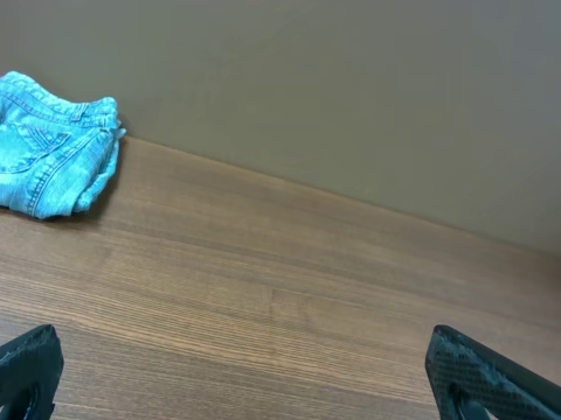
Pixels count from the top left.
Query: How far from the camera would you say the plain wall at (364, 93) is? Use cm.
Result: 55.7cm.
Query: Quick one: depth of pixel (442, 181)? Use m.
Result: 0.642m.
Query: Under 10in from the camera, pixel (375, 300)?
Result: No.
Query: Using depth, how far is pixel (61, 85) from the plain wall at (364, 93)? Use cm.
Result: 43.7cm.
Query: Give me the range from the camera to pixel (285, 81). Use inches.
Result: 21.2in.
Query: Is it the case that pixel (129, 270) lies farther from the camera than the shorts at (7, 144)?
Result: No.
